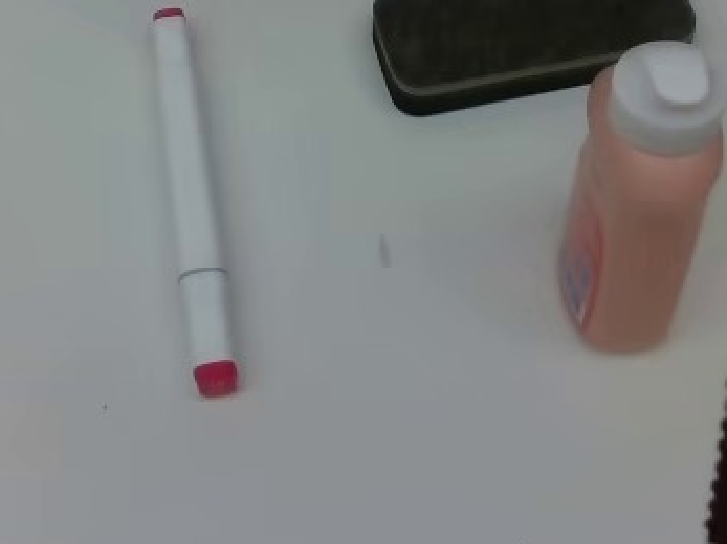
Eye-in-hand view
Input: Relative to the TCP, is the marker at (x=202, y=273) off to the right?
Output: no
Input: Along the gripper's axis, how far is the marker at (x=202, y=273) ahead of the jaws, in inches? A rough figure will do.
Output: approximately 10 inches
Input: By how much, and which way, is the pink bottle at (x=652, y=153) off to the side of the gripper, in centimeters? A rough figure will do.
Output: right by 9 centimeters
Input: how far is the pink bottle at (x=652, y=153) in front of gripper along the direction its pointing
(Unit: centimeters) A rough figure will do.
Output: approximately 19 centimeters
